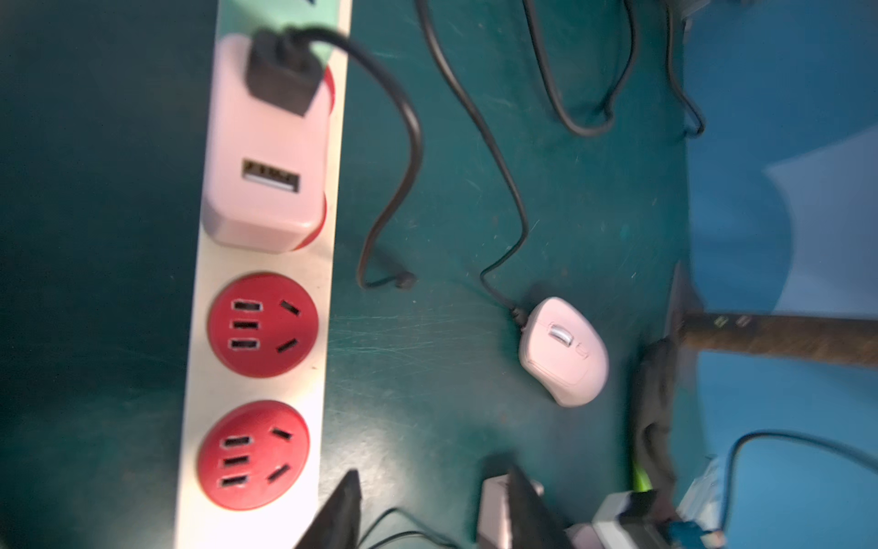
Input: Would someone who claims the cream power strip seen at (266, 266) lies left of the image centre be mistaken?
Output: no
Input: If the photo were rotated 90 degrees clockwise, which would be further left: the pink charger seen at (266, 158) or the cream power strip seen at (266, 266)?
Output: the cream power strip
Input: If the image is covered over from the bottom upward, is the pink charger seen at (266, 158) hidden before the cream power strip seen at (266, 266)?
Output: no
